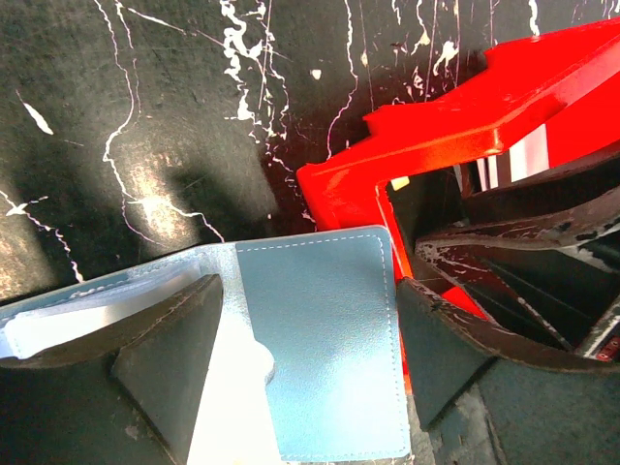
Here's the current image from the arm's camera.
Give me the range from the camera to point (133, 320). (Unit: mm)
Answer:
96 mm
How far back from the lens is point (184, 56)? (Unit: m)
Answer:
0.132 m
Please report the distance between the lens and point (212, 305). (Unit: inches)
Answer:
5.4 in
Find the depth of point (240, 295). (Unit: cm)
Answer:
14.5 cm
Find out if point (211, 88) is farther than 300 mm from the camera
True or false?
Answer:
false
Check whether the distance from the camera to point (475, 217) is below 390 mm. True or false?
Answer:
true
